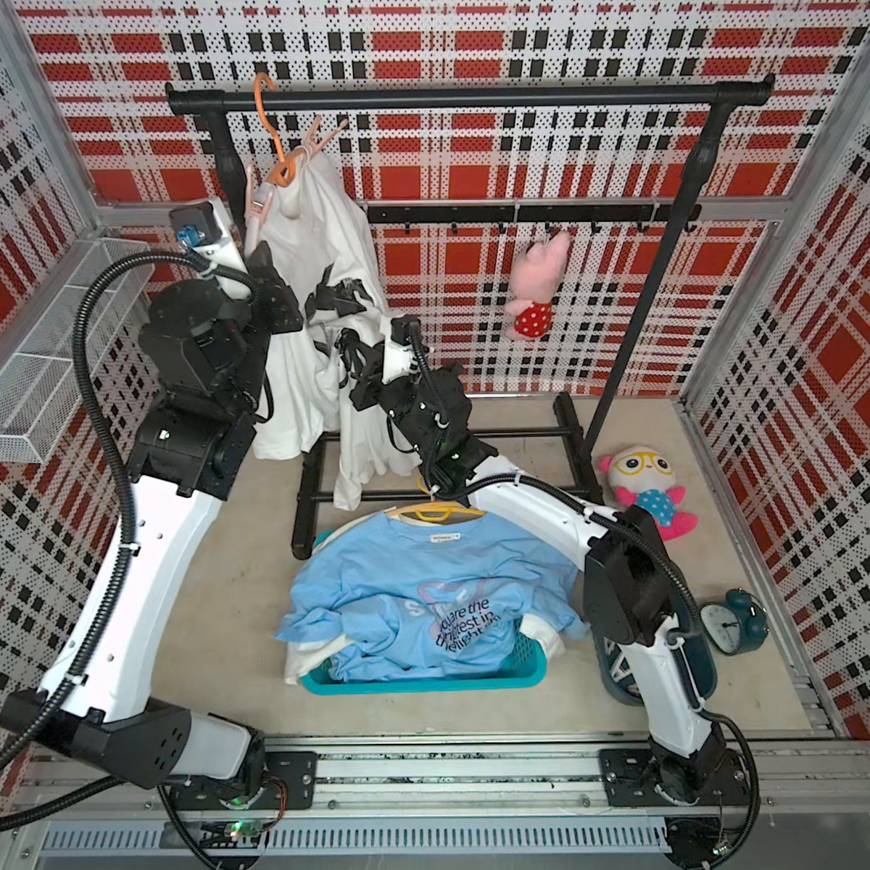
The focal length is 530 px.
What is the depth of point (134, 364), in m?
1.068
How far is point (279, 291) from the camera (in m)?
0.505
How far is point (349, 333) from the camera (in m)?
0.755
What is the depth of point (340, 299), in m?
0.809
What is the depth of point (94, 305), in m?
0.453
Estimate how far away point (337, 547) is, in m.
0.860
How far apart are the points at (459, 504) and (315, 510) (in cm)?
43.5
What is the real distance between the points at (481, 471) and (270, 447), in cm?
27.3
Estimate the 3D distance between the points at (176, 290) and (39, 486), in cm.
56.4
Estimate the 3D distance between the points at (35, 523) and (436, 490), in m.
0.606
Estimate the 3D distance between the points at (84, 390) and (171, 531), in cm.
14.6
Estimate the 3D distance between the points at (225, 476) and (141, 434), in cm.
8.2
